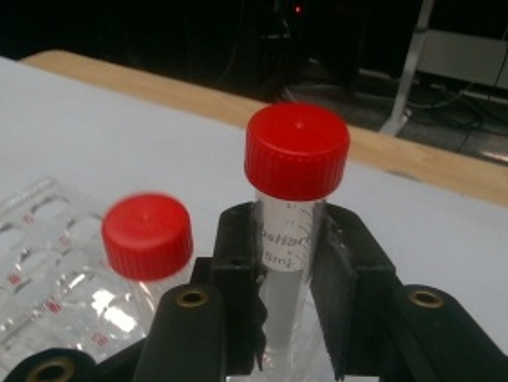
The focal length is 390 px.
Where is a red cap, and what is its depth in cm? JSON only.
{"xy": [297, 140], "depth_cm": 6.4}
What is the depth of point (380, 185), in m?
0.314
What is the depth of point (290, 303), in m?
0.090
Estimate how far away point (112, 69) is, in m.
0.543
